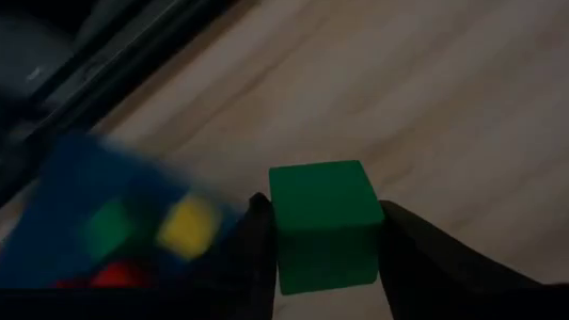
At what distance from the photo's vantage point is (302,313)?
0.215 metres

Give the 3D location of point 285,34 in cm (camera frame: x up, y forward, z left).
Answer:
(9.1, 25.0, -0.1)

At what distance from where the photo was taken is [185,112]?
265 mm

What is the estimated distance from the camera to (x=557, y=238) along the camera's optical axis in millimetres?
180

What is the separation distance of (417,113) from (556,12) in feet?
0.325

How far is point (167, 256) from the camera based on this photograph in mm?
238

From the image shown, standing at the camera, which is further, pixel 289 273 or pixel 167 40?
pixel 167 40

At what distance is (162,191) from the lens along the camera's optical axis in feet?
0.752

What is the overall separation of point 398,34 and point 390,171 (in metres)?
0.091

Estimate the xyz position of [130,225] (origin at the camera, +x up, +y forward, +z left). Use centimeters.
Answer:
(-4.2, 22.7, 9.9)

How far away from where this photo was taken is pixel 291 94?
241mm

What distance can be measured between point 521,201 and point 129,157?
23.0 centimetres

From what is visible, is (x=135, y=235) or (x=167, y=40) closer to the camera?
(x=135, y=235)

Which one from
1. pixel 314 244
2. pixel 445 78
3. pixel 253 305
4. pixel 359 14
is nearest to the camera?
pixel 253 305

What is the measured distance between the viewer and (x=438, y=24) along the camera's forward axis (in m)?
0.217

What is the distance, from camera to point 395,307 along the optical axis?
8.7cm

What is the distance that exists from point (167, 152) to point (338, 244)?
0.662 ft
